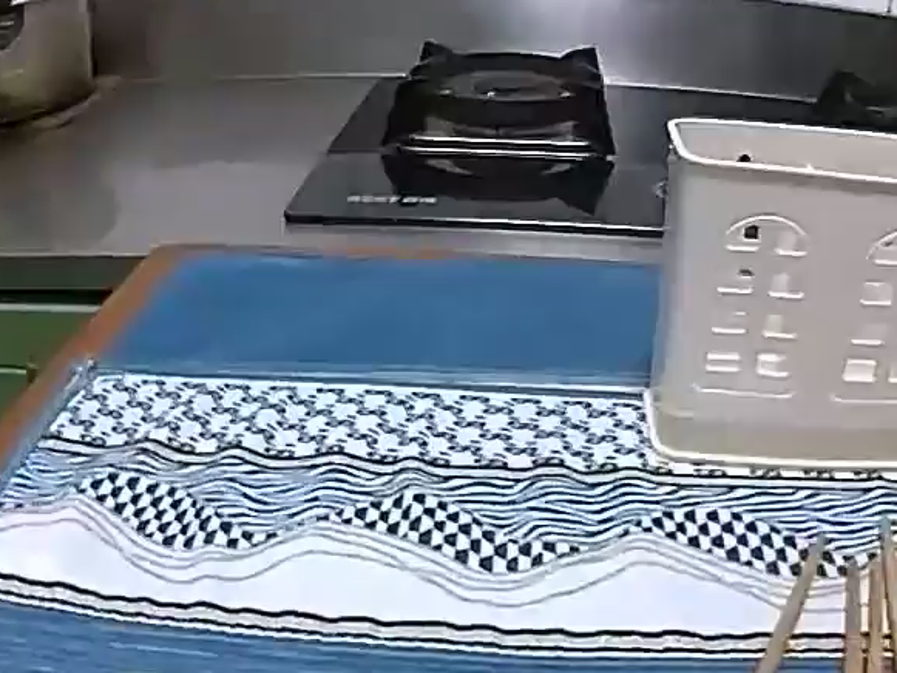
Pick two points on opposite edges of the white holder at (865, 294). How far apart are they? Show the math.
True span ≈ 15.8 cm
Edge pixels: (853, 467), (879, 133)
Span in the image = sqrt((879 - 853)^2 + (467 - 133)^2) = 335 px
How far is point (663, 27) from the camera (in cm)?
104.5
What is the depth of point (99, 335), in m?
0.52
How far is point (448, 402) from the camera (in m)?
0.47
